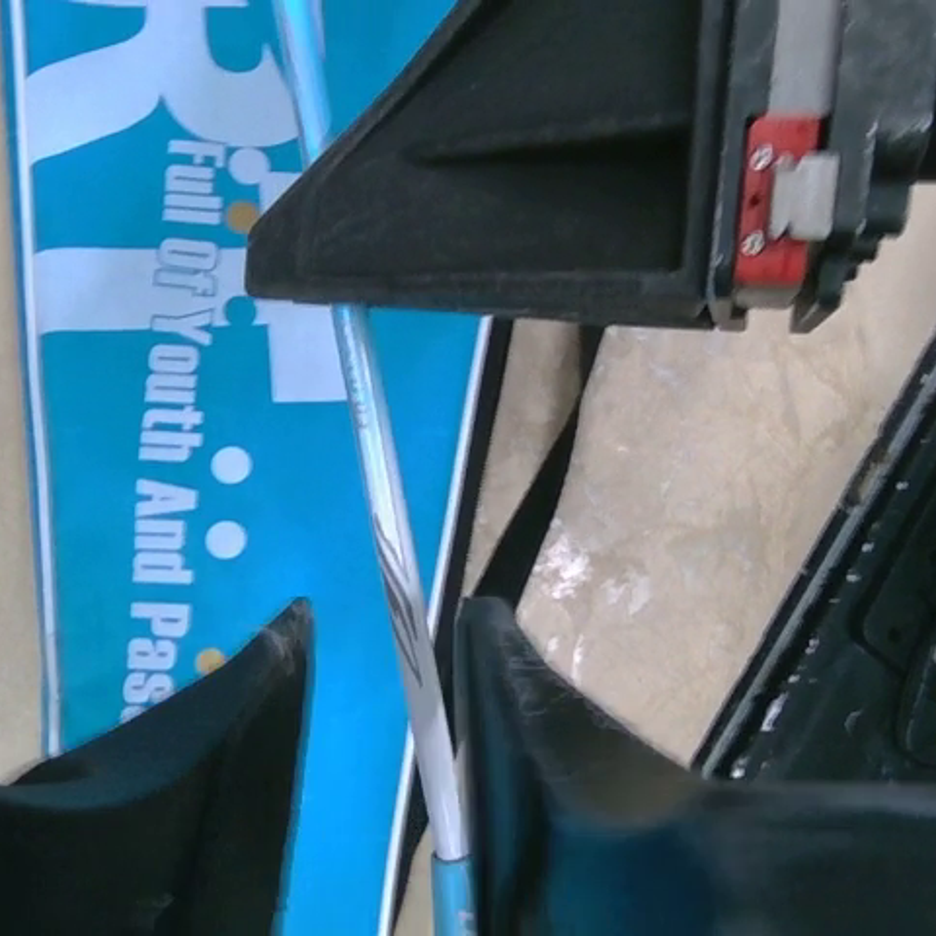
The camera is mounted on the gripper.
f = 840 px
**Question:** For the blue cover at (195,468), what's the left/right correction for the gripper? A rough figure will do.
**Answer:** Left by 3in.

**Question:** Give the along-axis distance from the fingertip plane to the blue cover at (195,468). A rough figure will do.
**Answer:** About 4in.

